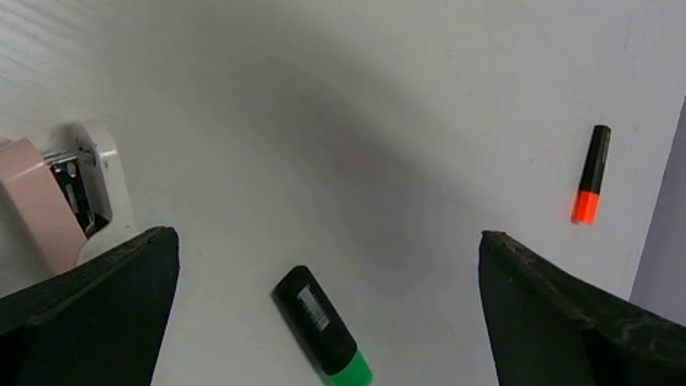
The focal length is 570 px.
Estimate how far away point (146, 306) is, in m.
0.127
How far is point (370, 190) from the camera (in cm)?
36.2
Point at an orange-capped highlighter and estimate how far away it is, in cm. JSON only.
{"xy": [592, 179], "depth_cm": 59.9}
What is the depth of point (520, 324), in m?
0.112
